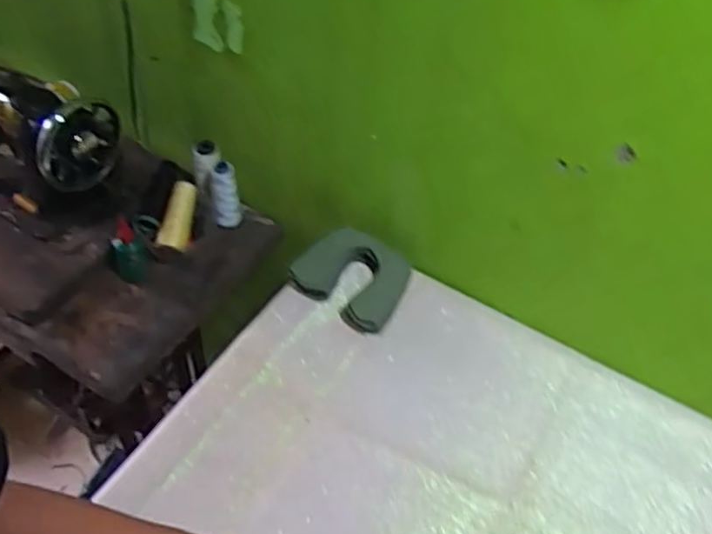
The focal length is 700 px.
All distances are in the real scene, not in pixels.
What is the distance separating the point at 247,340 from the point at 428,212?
1.092 feet

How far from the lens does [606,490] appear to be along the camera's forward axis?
0.875 metres

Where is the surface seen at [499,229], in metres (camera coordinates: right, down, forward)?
(0.198, -0.052, 0.963)

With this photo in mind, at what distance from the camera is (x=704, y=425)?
3.093 ft

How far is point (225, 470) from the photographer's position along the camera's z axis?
84.7 cm

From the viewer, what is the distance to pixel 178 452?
0.847 meters

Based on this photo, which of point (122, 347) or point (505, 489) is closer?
point (505, 489)

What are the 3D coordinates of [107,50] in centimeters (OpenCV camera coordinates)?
(-40.0, -34.9, 112.5)

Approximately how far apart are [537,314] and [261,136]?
50.7 cm

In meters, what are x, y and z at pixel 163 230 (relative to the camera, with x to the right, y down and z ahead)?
(-0.279, -0.052, 1.011)

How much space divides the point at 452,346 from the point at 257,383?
27.7 centimetres

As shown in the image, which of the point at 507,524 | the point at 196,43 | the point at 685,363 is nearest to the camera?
the point at 507,524

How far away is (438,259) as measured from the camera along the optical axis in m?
1.071

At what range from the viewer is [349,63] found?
0.978 m

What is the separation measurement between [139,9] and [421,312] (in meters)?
0.614

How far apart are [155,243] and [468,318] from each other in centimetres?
46.6

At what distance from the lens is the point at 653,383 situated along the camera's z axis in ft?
3.166

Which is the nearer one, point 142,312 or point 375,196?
point 142,312

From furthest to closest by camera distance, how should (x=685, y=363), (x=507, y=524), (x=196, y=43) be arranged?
(x=196, y=43)
(x=685, y=363)
(x=507, y=524)

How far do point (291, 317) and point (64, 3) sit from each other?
23.97 inches

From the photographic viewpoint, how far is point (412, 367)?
0.963m

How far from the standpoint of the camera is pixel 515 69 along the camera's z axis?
82.4 cm

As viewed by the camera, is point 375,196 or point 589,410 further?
point 375,196
